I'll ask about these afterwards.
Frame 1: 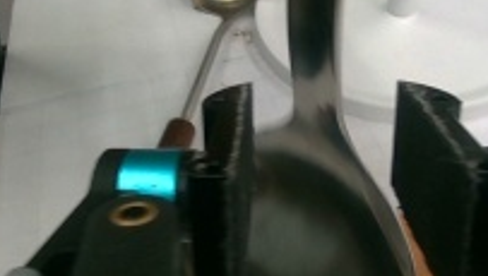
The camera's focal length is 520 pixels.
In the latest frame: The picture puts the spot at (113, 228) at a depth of 6.6 centimetres.
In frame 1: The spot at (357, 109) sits 31.2 centimetres from the camera.
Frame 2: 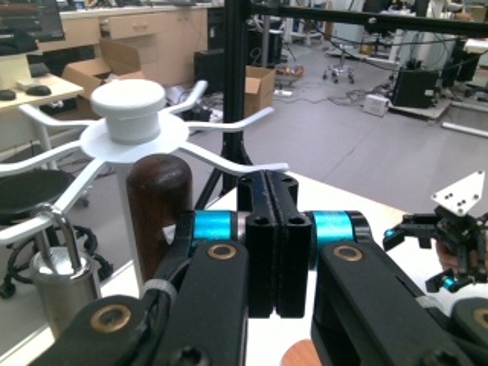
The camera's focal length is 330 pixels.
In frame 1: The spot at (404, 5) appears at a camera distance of 35.6 centimetres.
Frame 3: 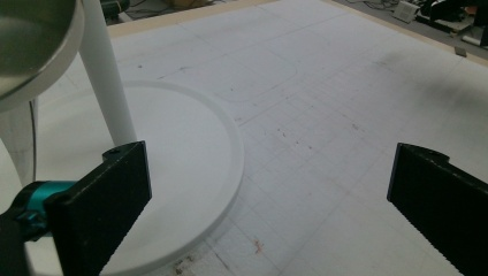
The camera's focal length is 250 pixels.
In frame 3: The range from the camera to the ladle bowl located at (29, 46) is 11.1 centimetres.
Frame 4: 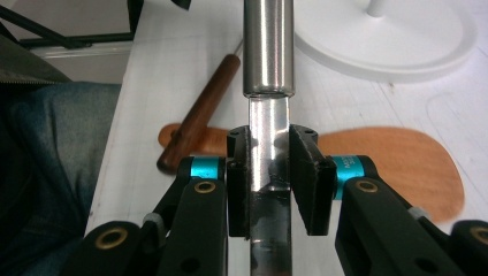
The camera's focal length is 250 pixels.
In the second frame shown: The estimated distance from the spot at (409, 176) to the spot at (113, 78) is 204.6 centimetres.
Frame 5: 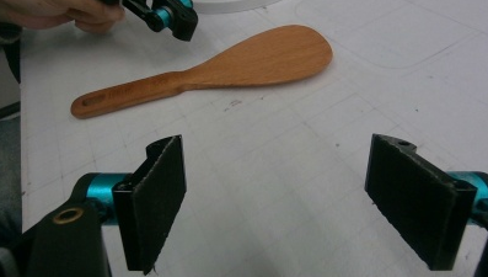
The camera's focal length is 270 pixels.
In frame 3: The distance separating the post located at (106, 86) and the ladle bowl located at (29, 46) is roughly 5.5 centimetres.
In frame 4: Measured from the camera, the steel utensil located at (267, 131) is 8.7 centimetres away.
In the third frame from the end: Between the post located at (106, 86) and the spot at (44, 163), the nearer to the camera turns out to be the post located at (106, 86).
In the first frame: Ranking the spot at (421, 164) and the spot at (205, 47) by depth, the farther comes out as the spot at (205, 47).
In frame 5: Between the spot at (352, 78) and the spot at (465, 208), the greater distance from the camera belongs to the spot at (352, 78).
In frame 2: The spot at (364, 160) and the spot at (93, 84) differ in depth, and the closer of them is the spot at (93, 84).
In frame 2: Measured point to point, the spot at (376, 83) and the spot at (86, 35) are 322.8 centimetres apart.
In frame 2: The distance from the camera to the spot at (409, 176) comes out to 222.8 centimetres.
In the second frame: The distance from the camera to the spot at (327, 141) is 262.5 centimetres.
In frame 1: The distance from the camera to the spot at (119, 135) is 32.1 centimetres.
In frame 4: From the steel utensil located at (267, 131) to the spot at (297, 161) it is 1.4 centimetres.
